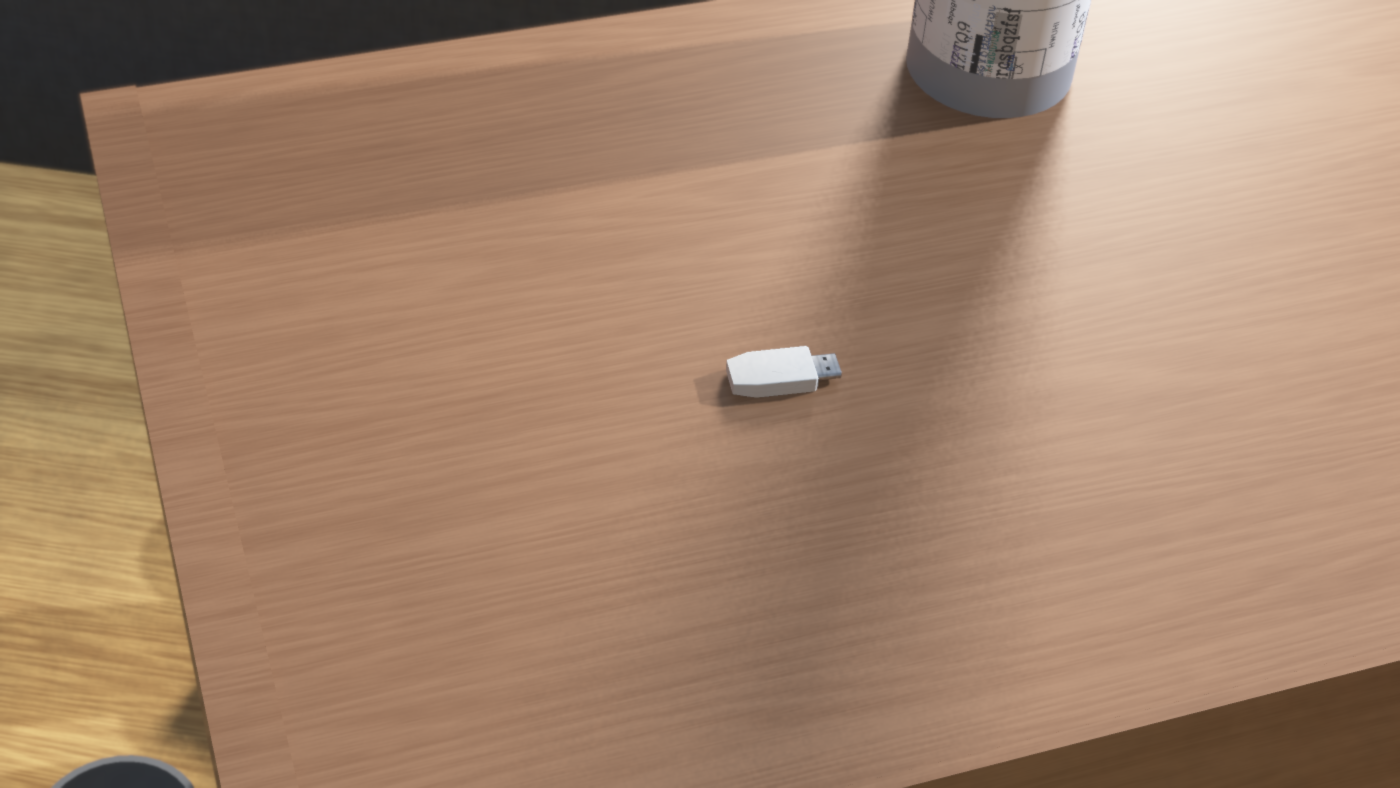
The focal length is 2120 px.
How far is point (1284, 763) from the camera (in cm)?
52.6
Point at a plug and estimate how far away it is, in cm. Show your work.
Location: (780, 371)
Opposite edges: (728, 377), (838, 365)
Span in pixels = √((838 - 728)² + (377 - 365)²) = 111 px
Physical span ≈ 3.0 cm
Depth = focal length · physical span / span in pixels = 2120 · 3.0 / 111 = 57.3 cm
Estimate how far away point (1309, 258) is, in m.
0.604
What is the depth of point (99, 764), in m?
0.867
